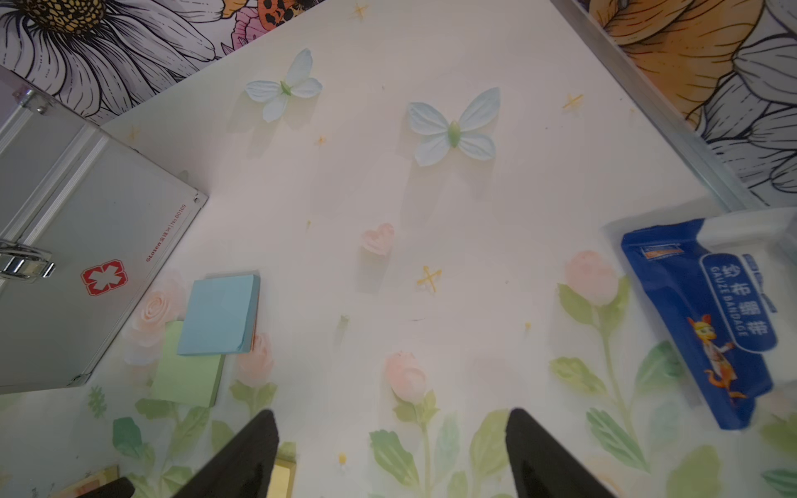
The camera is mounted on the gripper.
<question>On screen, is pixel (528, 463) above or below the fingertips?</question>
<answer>below</answer>
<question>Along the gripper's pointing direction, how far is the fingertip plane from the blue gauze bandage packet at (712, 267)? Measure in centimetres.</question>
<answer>13</answer>
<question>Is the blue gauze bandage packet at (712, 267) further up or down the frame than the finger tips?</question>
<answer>up</answer>
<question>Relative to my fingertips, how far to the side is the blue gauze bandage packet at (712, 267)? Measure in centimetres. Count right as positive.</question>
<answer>24</answer>
